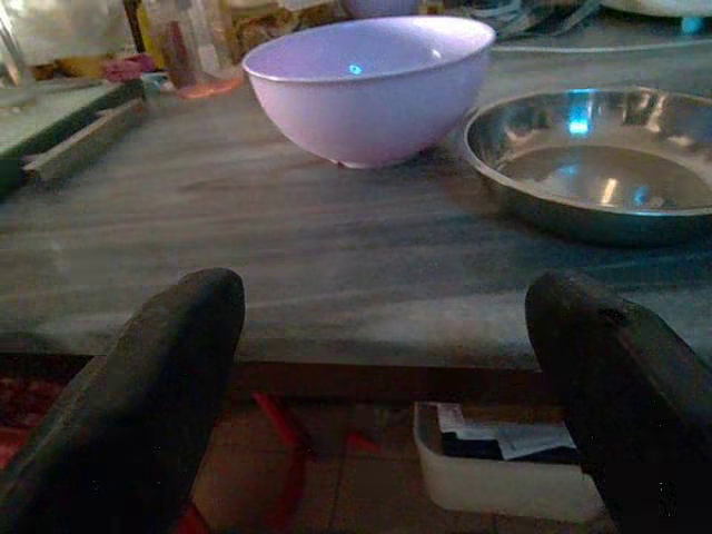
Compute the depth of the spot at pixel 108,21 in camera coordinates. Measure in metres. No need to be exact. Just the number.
0.46
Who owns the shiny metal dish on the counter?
I can't tell who owns it from a picture.
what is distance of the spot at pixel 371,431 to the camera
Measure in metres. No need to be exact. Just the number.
0.90
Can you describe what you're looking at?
I see a lilac bowl and a shiny metal dish on a grey streaked counter, with clutter behind them, a white bin below, and my two dark gripper fingers in front.
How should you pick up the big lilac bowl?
I should grip it gently by the rim with one finger inside and one outside, keeping it level as I lift.
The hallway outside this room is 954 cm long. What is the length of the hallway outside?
954 cm
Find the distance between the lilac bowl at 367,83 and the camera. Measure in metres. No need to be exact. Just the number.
0.20
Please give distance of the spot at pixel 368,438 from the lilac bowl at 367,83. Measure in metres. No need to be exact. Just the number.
0.81
